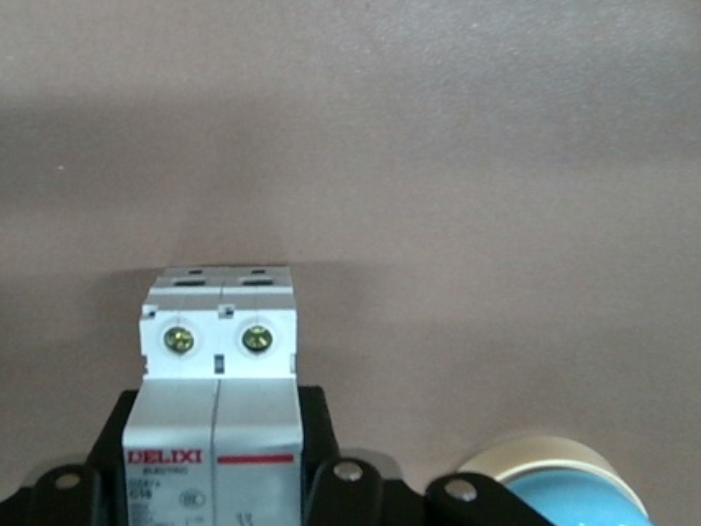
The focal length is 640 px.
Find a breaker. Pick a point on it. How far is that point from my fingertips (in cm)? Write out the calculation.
Where the fingertips would meet: pixel (221, 421), depth: about 16.4 cm
Breaker: pixel (214, 433), depth: about 13.1 cm
Ahead = object depth - fingertip depth = 13.1 - 16.4 = -3.3 cm
Right of the fingertips: about 0.1 cm
Down from the fingertips: about -0.9 cm
Total distance = sqrt(ahead^2 + right^2 + down^2) = sqrt((-3.3)^2 + 0.1^2 + (-0.9)^2) = 3.4 cm
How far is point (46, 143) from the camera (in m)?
0.182
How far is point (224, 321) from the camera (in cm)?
15.1
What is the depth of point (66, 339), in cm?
19.2
